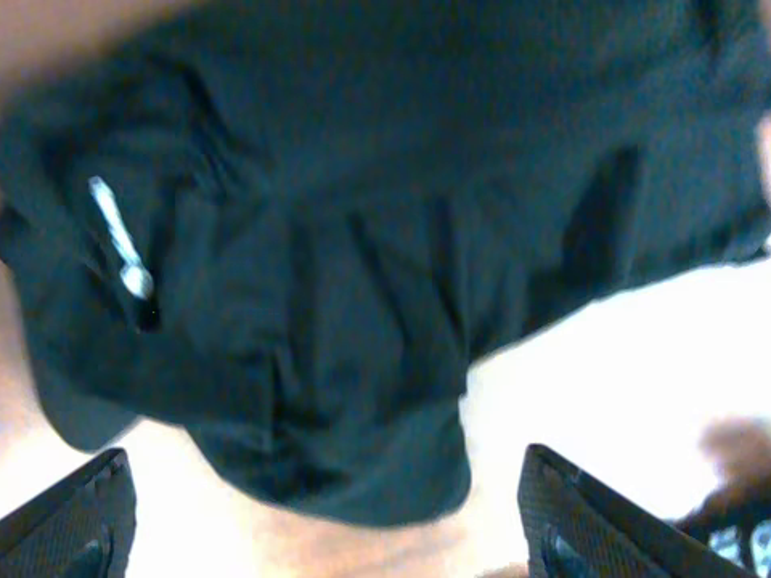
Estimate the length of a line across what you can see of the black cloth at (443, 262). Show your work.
True size ~ 51.1 cm
Endpoints: (7, 262), (739, 262)
Size in pixels = 739 - 7 = 732 px
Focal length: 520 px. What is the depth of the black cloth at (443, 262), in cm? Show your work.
Distance = focal length * true size / size in pixels = 520 * 51.1 / 732 = 36.3 cm
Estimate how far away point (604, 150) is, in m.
0.37
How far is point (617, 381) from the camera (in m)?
0.42
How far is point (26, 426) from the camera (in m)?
0.37
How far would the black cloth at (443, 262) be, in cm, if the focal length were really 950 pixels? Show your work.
Distance = focal length * true size / size in pixels = 950 * 51.1 / 732 = 66.3 cm
